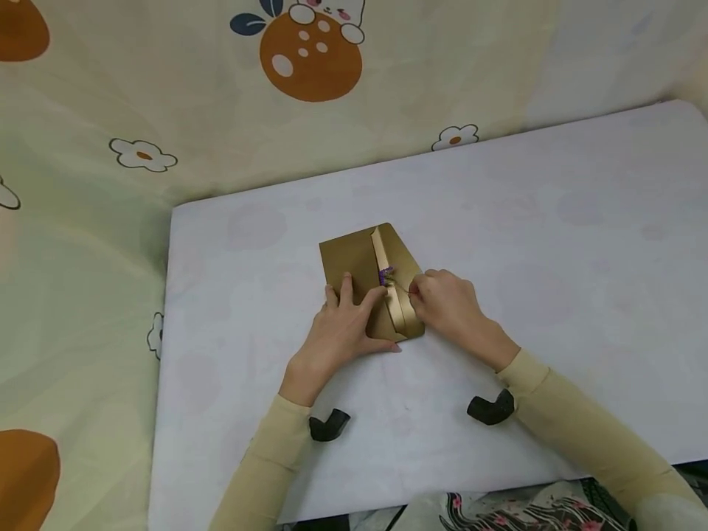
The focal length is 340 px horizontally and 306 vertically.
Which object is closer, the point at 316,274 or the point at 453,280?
the point at 453,280

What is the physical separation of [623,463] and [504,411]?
0.12m

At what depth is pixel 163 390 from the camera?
0.58 metres

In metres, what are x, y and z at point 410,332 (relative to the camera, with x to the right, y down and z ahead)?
(0.086, 0.113, 0.515)

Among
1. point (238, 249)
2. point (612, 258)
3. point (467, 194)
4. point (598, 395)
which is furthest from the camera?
point (238, 249)

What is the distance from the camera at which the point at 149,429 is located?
54.3 cm

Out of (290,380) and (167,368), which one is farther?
(167,368)

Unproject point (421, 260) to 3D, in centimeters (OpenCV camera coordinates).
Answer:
(11.2, -0.9, 56.1)

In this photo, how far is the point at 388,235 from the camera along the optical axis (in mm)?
572

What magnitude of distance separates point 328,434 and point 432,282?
25.0 cm

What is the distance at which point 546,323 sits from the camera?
0.46 m

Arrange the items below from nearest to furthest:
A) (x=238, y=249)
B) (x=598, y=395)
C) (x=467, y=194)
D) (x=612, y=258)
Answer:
(x=598, y=395)
(x=612, y=258)
(x=467, y=194)
(x=238, y=249)

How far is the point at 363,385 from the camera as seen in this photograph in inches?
20.04

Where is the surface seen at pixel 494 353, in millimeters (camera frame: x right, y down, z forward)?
(164, 114, 385)

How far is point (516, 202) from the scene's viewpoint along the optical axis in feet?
1.80

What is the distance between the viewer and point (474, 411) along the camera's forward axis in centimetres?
40.2

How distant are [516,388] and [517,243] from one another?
256 mm

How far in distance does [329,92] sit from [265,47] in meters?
0.10

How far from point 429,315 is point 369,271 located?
0.16 metres

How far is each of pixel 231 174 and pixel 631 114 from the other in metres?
0.77

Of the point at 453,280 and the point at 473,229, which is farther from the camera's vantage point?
the point at 473,229

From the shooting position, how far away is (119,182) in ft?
1.97

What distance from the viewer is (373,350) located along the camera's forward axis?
0.49m
